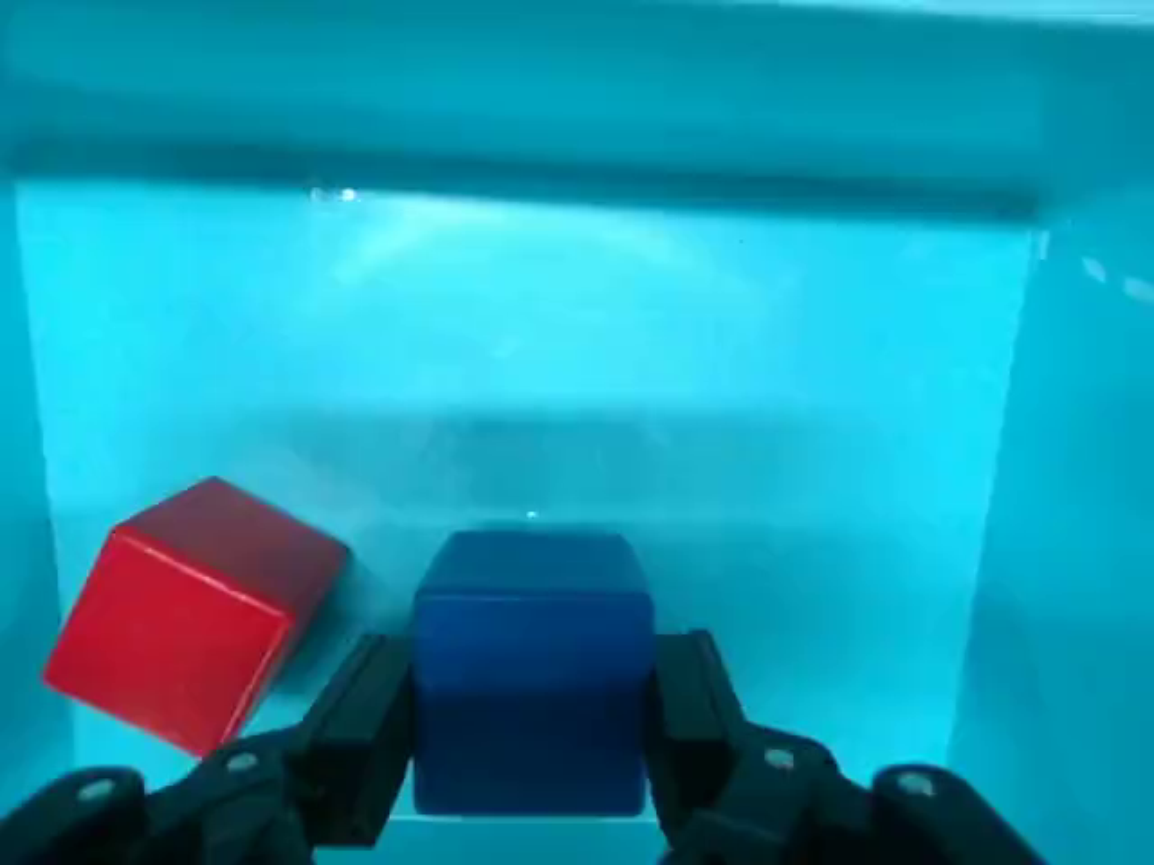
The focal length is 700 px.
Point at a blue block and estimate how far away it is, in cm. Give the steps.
Position in the image: (531, 620)
Edge pixels: (415, 671), (647, 673)
Span in the image = √((647 − 415)² + (673 − 671)²) = 232 px
Actual span ≈ 4.3 cm
Depth = focal length × actual span / span in the image = 700 × 4.3 / 232 = 13.0 cm
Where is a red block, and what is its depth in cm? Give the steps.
Position in the image: (206, 586)
Edge pixels: (135, 723), (253, 498)
Span in the image = √((253 − 135)² + (723 − 498)²) = 254 px
Actual span ≈ 6.5 cm
Depth = focal length × actual span / span in the image = 700 × 6.5 / 254 = 17.9 cm
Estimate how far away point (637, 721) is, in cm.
13.0
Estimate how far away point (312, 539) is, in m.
0.208
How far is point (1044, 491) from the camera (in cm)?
20.3
